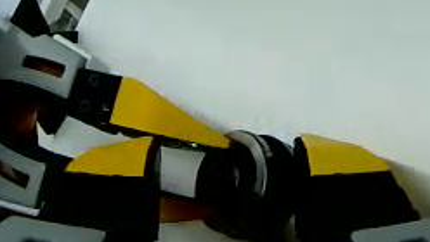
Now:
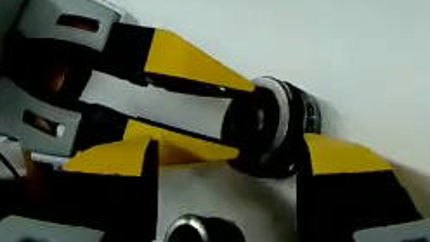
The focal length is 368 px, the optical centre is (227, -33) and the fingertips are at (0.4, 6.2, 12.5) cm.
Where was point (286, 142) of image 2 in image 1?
[265, 198]
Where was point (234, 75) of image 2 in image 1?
[207, 130]
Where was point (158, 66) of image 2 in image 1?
[125, 118]
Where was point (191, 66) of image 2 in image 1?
[160, 119]
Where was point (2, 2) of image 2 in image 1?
out of view
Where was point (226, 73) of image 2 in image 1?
[198, 128]
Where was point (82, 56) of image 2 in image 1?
[48, 100]
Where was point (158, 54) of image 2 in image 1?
[125, 105]
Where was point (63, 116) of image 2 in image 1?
[27, 165]
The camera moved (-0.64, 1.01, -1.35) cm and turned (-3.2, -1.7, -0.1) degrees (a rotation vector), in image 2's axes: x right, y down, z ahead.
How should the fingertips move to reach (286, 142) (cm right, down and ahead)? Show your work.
In image 1: (265, 198)
Lens distortion: too large to triangulate
Estimated depth ≈ 12.1 cm
Right of the camera ≈ 2.2 cm
Down from the camera ≈ 6.3 cm
Offset = (right, down, depth) - fingertips = (2.2, 6.3, 12.1) - (0.4, 6.2, 12.5) = (1.8, 0.1, -0.4) cm
Between the fingers? yes
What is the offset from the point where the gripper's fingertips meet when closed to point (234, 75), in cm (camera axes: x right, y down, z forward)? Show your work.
In image 1: (207, 130)
Lens distortion: too large to triangulate
Estimated depth ≈ 14.3 cm
Right of the camera = (x - centre x) * depth / focal length = (234 - 227) * 14.3 / 368 = 0.3 cm
Down from the camera = (y - centre y) * depth / focal length = (75 - (-33)) * 14.3 / 368 = 4.2 cm
Offset = (right, down, depth) - fingertips = (0.3, 4.2, 14.3) - (0.4, 6.2, 12.5) = (-0.1, -2.0, 1.8) cm
Between the fingers? no
